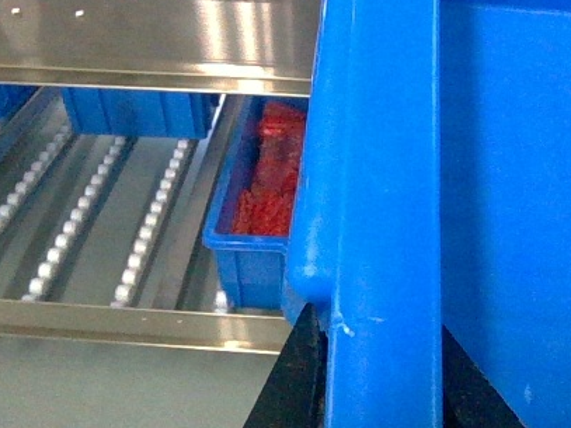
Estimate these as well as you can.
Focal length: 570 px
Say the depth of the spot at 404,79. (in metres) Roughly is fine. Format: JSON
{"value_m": 0.09}
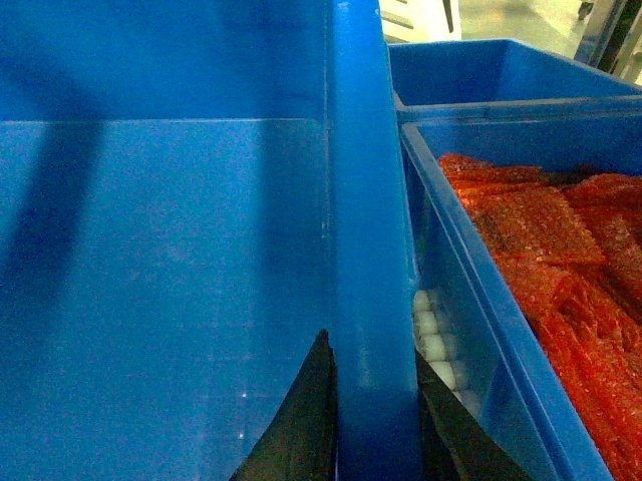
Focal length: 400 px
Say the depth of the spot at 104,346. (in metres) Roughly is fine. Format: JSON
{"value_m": 0.24}
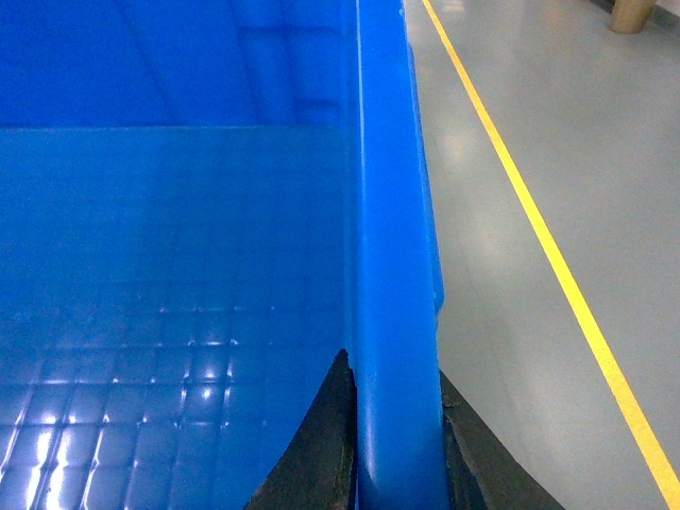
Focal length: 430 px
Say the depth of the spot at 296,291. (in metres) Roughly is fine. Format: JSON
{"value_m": 0.26}
